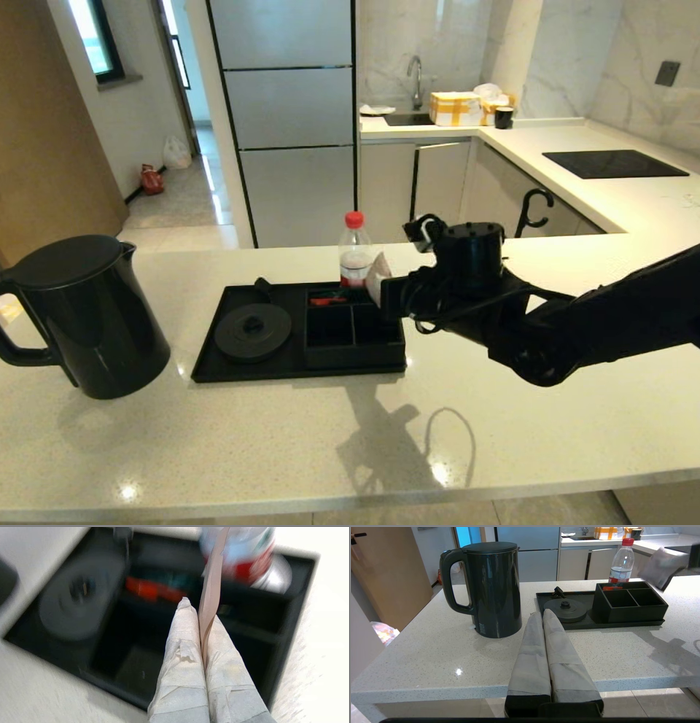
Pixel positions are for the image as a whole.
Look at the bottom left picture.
**Question:** Between the surface at <327, 540> and the surface at <136, 555>, which is further from where the shot was taken?
**Answer:** The surface at <136, 555>.

**Question:** By what amount is the surface at <34, 573> deeper than the surface at <76, 679>?
**Answer:** 14.5 cm.

**Question:** How far is it from the surface at <136, 555> over to the surface at <327, 540>?
**Answer:** 27.6 cm.

**Question:** Which is farther from the spot the photo was taken from, the surface at <83, 619> or the surface at <164, 595>?
**Answer:** The surface at <83, 619>.

**Question:** i need the depth for the surface at <20, 667>
**Answer:** 35.8 cm.

**Question:** how far is the surface at <83, 619> from the surface at <34, 573> in real life
**Answer:** 20.0 cm.

